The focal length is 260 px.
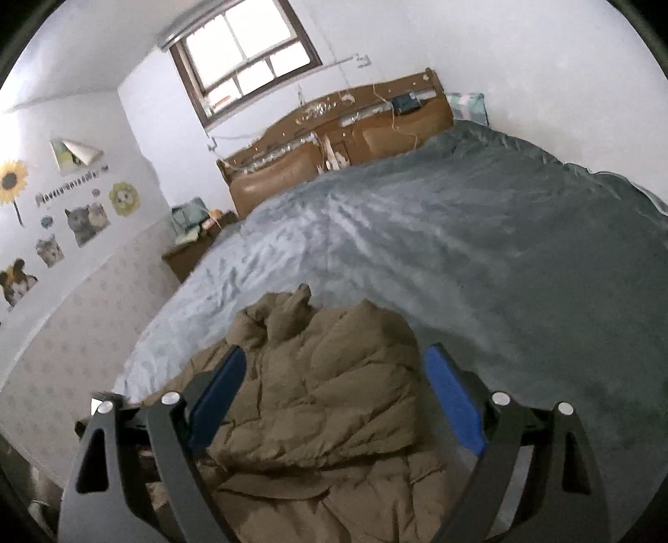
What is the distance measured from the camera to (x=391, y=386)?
0.823 ft

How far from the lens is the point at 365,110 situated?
155.2 centimetres

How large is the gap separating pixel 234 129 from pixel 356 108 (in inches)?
37.68

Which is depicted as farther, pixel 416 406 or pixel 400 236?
pixel 400 236

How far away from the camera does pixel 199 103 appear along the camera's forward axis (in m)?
1.572

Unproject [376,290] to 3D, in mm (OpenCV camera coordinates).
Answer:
(90, 31, 551)

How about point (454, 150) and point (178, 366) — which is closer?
point (178, 366)

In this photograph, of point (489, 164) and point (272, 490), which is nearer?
point (272, 490)

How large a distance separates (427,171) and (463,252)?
71.6 centimetres

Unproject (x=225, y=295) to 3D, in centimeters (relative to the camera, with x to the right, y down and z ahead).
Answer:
(-38.6, 6.8, 86.1)

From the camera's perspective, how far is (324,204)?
1.226 meters

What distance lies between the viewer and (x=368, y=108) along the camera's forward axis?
5.050ft

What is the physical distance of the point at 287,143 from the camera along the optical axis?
1.731 metres

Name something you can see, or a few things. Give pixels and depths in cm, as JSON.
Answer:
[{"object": "jacket", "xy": [325, 396], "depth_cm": 27.2}]

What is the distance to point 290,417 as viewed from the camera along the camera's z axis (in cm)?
26.4

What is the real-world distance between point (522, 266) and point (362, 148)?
4.854ft

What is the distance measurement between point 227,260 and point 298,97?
1322 millimetres

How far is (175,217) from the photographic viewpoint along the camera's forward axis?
6.464 feet
